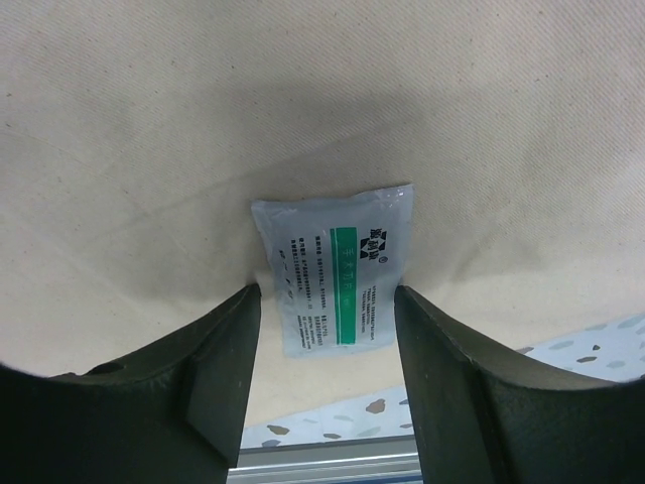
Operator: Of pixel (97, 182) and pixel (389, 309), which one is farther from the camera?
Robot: pixel (389, 309)
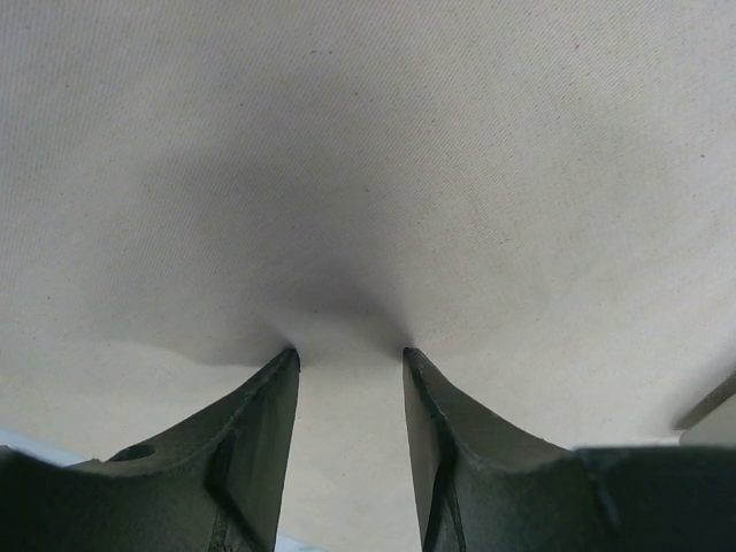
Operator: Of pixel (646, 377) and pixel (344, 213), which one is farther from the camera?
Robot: pixel (646, 377)
